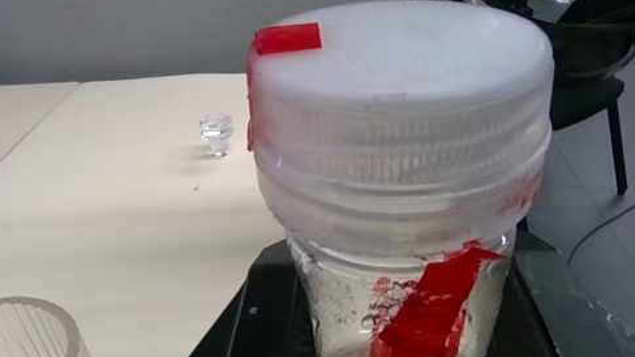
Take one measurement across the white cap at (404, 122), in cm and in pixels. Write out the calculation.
Physical size ≈ 3.6 cm
Edges: (252, 122), (548, 122)
Apparent size = 548 - 252 = 296 px
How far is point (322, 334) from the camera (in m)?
0.073
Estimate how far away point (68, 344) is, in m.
0.160
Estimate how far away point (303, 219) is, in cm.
6.3
